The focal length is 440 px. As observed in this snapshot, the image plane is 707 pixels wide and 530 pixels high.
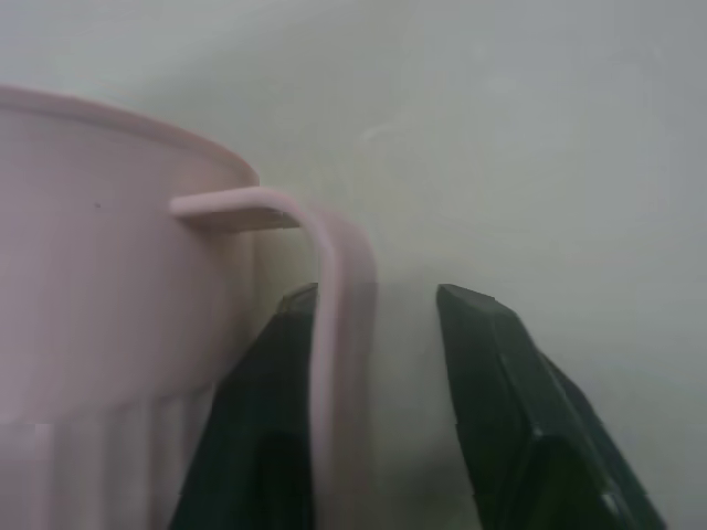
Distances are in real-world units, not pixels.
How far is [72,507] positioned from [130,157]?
0.053 meters

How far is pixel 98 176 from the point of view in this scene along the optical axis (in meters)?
0.067

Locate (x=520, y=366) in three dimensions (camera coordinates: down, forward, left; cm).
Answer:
(1.5, 6.5, -2.5)

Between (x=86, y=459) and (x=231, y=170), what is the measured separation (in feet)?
0.178

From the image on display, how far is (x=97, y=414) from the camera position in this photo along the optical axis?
0.214ft

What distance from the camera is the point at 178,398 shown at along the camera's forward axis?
71 millimetres

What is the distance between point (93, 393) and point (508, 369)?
63mm

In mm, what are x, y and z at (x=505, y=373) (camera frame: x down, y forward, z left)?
(16, 64, -23)

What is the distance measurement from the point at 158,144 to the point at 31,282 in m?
0.029

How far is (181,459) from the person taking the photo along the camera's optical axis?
0.070 metres

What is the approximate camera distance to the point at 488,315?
0.075m

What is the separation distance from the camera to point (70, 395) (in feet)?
0.213

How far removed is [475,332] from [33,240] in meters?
0.072

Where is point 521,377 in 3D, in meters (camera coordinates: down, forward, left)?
(0.016, 0.064, -0.025)

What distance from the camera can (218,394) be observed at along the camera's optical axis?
0.215 feet

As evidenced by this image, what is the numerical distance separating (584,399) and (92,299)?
0.248 ft

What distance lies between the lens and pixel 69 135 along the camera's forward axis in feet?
0.216

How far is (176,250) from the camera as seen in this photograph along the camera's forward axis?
7.3cm
